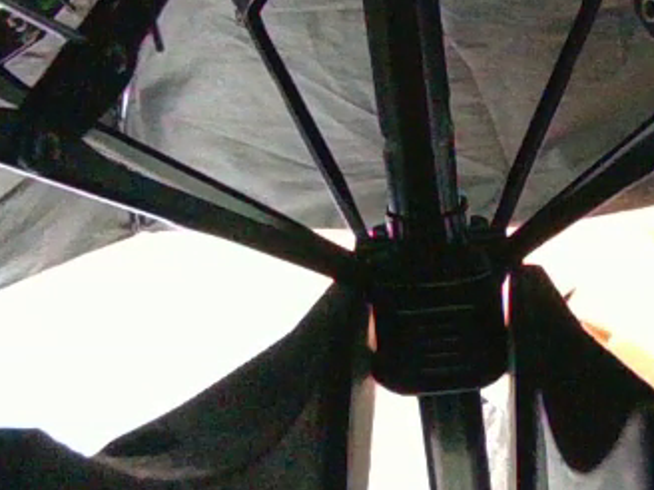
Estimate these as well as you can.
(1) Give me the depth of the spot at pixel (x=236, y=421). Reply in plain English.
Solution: The camera is separated from the spot at pixel (x=236, y=421) by 8.3 centimeters.
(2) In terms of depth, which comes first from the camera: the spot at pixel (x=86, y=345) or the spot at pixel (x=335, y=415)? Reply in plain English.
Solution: Comparing the spot at pixel (x=86, y=345) with the spot at pixel (x=335, y=415), the nearer to the camera is the spot at pixel (x=335, y=415).
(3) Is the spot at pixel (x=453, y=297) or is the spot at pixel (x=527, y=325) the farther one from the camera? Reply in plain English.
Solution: Ranking the spot at pixel (x=453, y=297) and the spot at pixel (x=527, y=325) by depth, the farther comes out as the spot at pixel (x=453, y=297).
